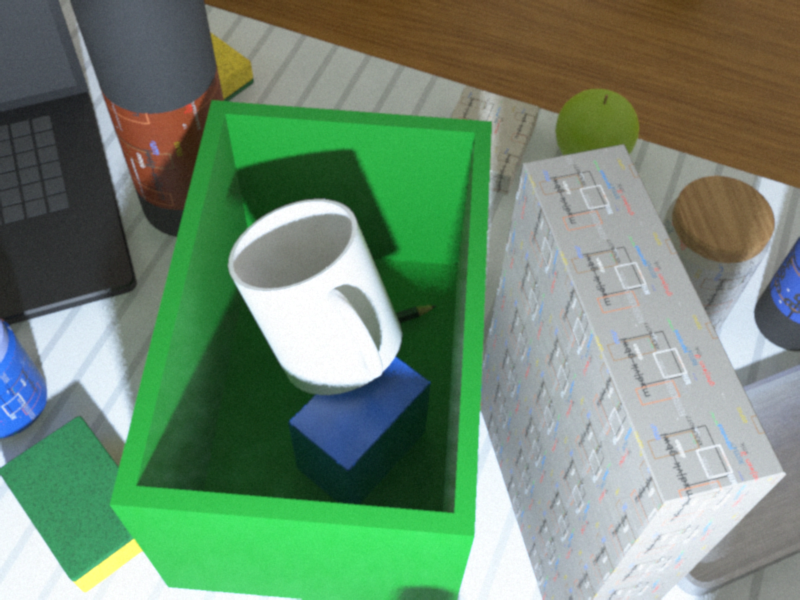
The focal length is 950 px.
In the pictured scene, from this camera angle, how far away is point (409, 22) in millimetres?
1921

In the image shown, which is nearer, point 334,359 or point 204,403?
point 334,359

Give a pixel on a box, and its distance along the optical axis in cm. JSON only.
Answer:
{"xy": [612, 390], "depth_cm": 44.0}

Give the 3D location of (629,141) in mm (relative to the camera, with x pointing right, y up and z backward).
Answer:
(199, 138, -825)

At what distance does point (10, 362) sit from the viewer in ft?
2.17

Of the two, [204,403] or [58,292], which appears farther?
[58,292]

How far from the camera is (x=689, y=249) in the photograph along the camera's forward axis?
0.69 metres

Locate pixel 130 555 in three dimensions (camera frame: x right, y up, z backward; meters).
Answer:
(-0.189, -0.179, -0.665)

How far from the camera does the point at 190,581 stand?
64.4 cm

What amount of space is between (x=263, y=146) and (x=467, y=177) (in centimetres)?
15.2

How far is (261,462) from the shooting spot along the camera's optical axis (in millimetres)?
711

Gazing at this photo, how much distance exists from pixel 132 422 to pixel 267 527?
0.324ft

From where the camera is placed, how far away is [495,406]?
0.69 m

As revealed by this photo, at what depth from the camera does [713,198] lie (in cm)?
69.1

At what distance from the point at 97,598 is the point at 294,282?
0.26m

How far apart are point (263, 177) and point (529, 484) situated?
0.30 meters

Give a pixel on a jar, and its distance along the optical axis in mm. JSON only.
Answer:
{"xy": [720, 239], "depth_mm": 672}

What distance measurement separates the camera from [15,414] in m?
0.70

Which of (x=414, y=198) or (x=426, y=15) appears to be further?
(x=426, y=15)
